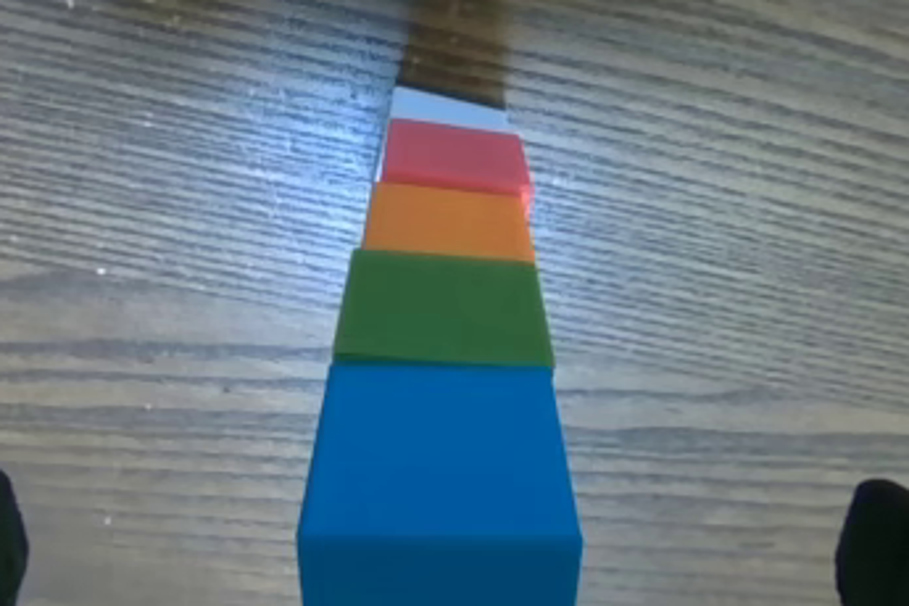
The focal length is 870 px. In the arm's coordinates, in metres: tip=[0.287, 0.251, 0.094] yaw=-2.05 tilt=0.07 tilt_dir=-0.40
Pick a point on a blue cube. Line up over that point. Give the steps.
Blue cube: pixel (441, 517)
Spot straight below the gripper: (428, 513)
Gap right in the picture ≈ 0.001 m
Gap up in the picture ≈ 0.009 m
Picture right, in the arm's axes = (cos(yaw), sin(yaw)) = (cos(-2.05), sin(-2.05)) = (-0.461, -0.887)
Picture up, in the arm's axes = (-sin(yaw), cos(yaw)) = (0.887, -0.461)
Move = gap right × picture right + gap up × picture up = 0.001 × (-0.461, -0.887) + 0.009 × (0.887, -0.461) = (0.008, -0.005) m
Target = tip + move = (0.287, 0.251) + (0.008, -0.005) = (0.295, 0.246) m
Length of the move = √(0.008² + (-0.005)²) = 0.009 m
Lined up to begin with (within 0.02 m)? 0.009 < 0.02, so yes
